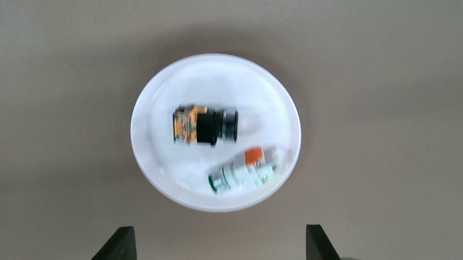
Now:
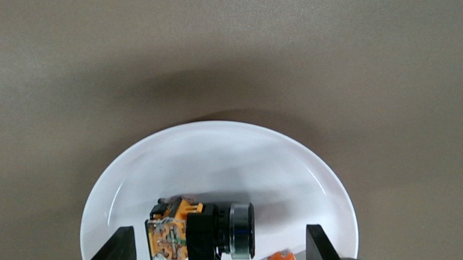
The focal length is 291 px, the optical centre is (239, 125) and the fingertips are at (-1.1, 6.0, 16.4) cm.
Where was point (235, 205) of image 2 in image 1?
[227, 111]
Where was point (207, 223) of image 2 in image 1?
[209, 119]
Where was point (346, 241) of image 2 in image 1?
[293, 141]
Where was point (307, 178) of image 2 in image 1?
[274, 99]
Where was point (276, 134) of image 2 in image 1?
[257, 68]
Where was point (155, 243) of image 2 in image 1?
[177, 128]
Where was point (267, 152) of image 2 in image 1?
[250, 79]
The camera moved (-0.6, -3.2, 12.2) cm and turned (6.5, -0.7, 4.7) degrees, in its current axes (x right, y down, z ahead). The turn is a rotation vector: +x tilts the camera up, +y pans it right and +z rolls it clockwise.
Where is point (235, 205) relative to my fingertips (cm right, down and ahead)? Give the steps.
Match in image 1: (227, 111)
Lens distortion: small
Corrected for the turn = (227, 111) rotated by (-6.5, 0.7, -4.7) degrees = (231, 145)
Shift in y = 145 − 205 = -60 px
Pixels from centre = 145 − 125 = 20 px
Depth = (focal length × move down − pixels from centre × move ahead) ÷ shift = (291 × (-3.2) − 20 × 12.2) ÷ (-60) = (-931.2 − 244) ÷ (-60) = -1175.2 ÷ (-60) = 19.6 cm
Right of the camera = (x − centre x) × depth ÷ focal length = (235 − 239) × 19.6 ÷ 291 = -0.3 cm
Down from the camera = (y − centre y) × depth ÷ focal length = (205 − 125) × 19.6 ÷ 291 = 5.4 cm
From the fingertips = (right, down, depth) − fingertips = (-0.3, 5.4, 19.6) − (-1.1, 6.0, 16.4) = (0.8, -0.6, 3.2) cm
Between the fingers? no
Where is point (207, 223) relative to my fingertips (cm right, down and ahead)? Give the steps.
Match in image 1: (209, 119)
Lens distortion: small
Corrected for the turn = (209, 119) rotated by (-6.5, 0.7, -4.7) degrees = (213, 154)
Shift in y = 154 − 223 = -69 px
Pixels from centre = 154 − 125 = 29 px
Depth = (focal length × move down − pixels from centre × move ahead) ÷ shift = (291 × (-3.2) − 29 × 12.2) ÷ (-69) = (-931.2 − 353.8) ÷ (-69) = -1285 ÷ (-69) = 18.6 cm
Right of the camera = (x − centre x) × depth ÷ focal length = (207 − 239) × 18.6 ÷ 291 = -2.0 cm
Down from the camera = (y − centre y) × depth ÷ focal length = (223 − 125) × 18.6 ÷ 291 = 6.3 cm
From the fingertips = (right, down, depth) − fingertips = (-2.0, 6.3, 18.6) − (-1.1, 6.0, 16.4) = (-0.9, 0.3, 2.2) cm
Between the fingers? no
